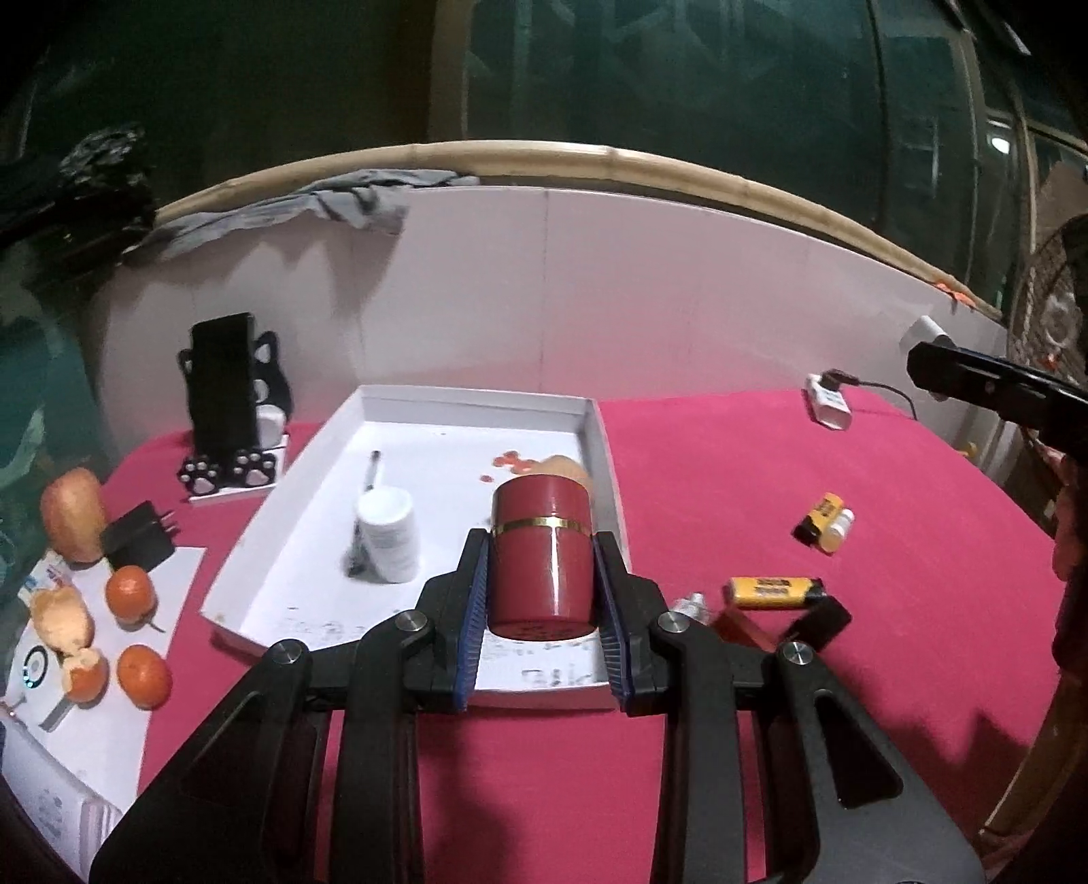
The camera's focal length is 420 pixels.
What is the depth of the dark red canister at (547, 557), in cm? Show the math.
Real span ≈ 2.5 cm
Edge pixels: (492, 557), (593, 557)
Span in pixels = 593 - 492 = 101 px
Distance = focal length · real span / span in pixels = 420 · 2.5 / 101 = 10.4 cm
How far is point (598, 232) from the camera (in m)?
0.40
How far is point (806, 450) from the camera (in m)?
0.42
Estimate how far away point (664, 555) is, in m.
0.30
